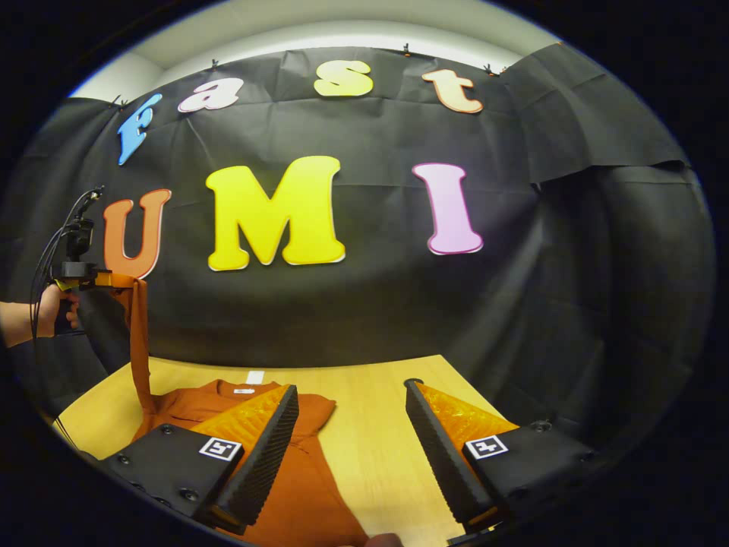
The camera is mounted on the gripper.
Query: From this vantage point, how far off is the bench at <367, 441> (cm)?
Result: Depth: 36.0 cm.
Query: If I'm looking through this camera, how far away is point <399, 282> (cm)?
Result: Its depth is about 62.5 cm.
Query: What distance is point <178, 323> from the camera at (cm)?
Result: Roughly 54.6 cm from the viewpoint.
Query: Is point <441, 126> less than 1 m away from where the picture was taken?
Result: Yes
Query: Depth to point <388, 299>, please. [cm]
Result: About 63.3 cm from the camera.
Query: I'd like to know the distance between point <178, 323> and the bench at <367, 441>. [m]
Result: That's roughly 0.618 m.
